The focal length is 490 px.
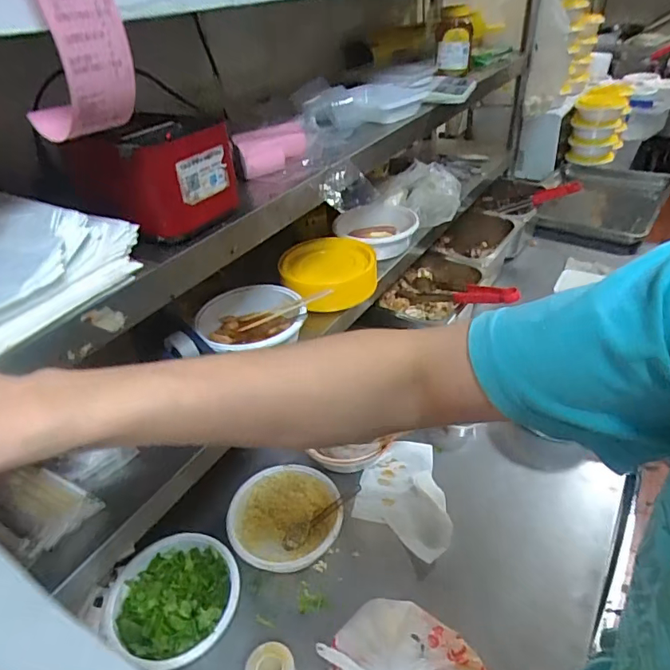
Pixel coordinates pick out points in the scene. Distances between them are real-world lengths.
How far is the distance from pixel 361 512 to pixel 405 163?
721mm

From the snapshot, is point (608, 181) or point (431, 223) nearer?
point (431, 223)

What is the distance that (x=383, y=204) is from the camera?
1018mm

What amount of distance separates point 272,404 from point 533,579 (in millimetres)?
581

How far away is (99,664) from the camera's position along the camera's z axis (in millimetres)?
384

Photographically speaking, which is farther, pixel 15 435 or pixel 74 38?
pixel 74 38

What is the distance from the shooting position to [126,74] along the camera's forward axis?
0.385m

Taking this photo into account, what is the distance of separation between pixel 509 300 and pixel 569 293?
0.628 metres

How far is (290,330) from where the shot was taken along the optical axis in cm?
71.4

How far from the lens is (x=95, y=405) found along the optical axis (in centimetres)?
26.5

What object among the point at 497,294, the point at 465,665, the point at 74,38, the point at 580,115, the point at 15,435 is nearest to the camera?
the point at 15,435

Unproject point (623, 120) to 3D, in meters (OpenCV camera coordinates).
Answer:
(1.089, -0.809, 1.849)

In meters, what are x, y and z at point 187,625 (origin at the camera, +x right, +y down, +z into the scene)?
(-0.185, 0.365, 0.615)

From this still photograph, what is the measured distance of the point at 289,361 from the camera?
1.055ft

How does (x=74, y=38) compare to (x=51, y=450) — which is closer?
(x=51, y=450)

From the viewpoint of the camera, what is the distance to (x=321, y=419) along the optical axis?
329 millimetres

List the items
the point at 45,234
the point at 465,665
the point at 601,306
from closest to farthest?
the point at 601,306 → the point at 45,234 → the point at 465,665

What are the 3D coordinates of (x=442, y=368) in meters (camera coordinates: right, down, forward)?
(0.075, 0.023, 0.344)

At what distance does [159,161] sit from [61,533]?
39.9 centimetres

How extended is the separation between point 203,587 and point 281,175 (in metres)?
0.571

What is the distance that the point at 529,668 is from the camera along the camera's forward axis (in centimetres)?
62.5

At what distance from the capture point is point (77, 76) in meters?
0.359

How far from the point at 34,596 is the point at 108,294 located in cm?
24.3
